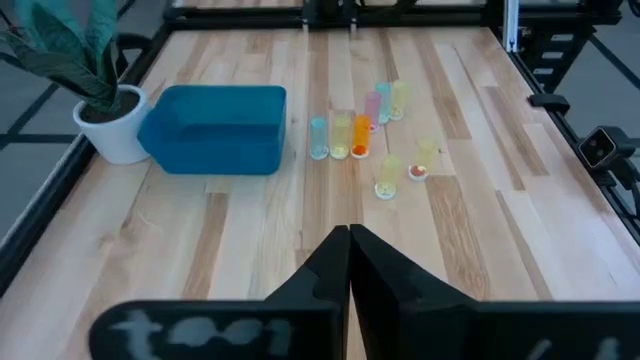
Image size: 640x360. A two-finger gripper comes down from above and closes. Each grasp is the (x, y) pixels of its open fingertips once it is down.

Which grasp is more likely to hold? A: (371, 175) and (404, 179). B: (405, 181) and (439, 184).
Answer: A

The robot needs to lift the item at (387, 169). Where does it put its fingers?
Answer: [[364, 169], [413, 185]]

